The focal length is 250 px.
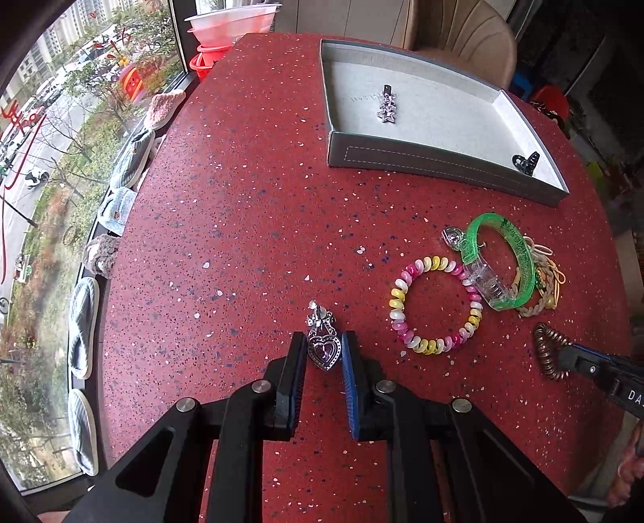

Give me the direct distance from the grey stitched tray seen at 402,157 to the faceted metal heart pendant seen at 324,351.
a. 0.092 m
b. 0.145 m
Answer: b. 0.145 m
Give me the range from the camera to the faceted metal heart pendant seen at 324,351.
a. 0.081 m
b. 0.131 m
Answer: b. 0.131 m
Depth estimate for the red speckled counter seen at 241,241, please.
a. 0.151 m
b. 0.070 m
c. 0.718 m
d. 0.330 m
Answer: a. 0.151 m
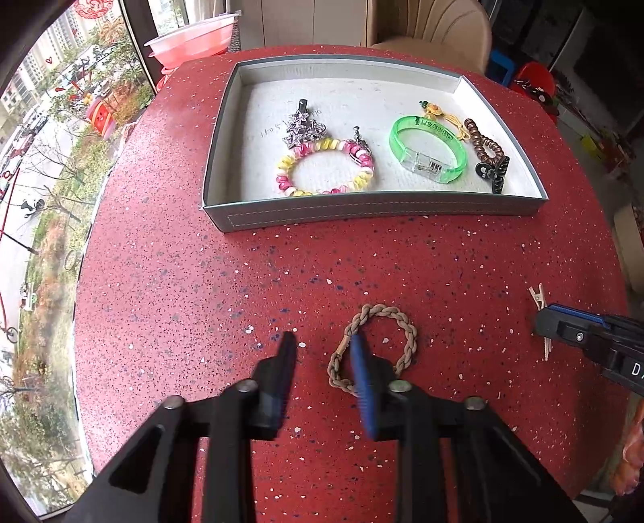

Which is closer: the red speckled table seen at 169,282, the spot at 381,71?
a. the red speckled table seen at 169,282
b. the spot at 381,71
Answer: a. the red speckled table seen at 169,282
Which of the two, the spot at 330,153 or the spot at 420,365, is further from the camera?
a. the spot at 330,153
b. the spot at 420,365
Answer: a. the spot at 330,153
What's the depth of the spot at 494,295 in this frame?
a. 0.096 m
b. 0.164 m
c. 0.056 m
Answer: b. 0.164 m
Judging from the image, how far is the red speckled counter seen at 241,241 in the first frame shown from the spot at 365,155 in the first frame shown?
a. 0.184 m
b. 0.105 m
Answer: b. 0.105 m
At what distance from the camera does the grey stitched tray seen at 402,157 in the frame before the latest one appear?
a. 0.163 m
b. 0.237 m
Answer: a. 0.163 m
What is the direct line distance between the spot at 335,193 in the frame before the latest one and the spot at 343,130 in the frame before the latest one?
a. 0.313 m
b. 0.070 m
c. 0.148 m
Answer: b. 0.070 m
